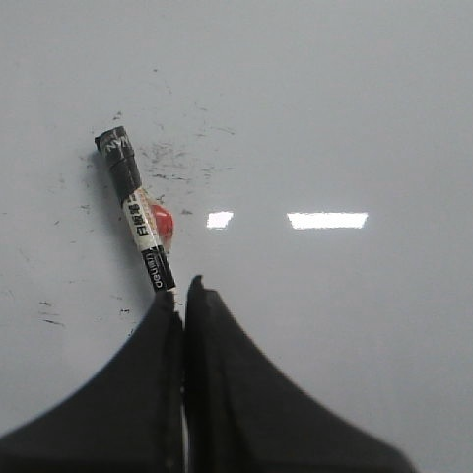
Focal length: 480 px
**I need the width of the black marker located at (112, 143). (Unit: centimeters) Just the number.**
1.6

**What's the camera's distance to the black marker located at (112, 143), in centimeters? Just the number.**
30.7

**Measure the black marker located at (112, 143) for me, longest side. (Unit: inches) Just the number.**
4.3

